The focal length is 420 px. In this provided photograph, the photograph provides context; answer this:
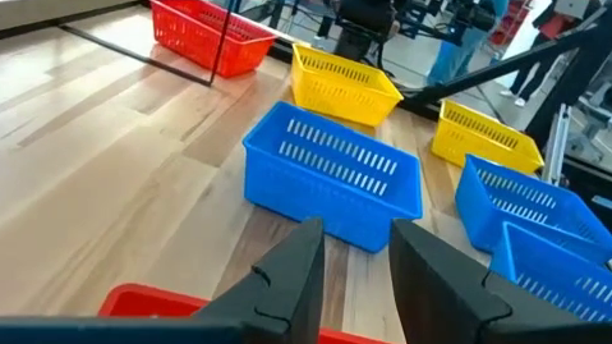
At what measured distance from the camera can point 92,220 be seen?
0.291 meters

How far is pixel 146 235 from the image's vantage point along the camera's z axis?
0.296 meters

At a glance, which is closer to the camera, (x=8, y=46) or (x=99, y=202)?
(x=99, y=202)

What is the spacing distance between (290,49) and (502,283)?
2.319ft

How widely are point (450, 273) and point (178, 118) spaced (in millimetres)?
411

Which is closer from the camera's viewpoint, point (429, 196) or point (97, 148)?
point (97, 148)

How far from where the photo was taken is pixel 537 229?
38.5 cm

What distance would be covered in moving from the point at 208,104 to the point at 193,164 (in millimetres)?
131

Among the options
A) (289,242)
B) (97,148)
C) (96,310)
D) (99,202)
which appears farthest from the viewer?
(97,148)

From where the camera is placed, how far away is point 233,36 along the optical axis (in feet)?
2.164

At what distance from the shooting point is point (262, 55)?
640 mm

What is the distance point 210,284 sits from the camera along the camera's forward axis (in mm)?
279

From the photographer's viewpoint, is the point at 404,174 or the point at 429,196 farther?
the point at 429,196

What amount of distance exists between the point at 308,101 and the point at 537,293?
0.365 m

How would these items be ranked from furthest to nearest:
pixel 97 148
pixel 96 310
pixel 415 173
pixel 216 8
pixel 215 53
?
1. pixel 216 8
2. pixel 215 53
3. pixel 415 173
4. pixel 97 148
5. pixel 96 310

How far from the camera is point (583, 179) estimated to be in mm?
679

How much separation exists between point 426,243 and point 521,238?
326mm

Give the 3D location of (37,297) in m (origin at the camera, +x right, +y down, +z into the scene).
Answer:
(-0.147, 0.069, 0.234)

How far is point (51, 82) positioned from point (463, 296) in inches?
18.30

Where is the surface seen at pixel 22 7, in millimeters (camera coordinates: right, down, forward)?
(-125, -73, 187)

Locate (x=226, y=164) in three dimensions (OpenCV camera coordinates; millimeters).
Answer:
(-76, -8, 402)

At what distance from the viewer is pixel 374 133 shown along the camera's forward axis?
1.956 feet

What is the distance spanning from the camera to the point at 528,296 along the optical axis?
65mm
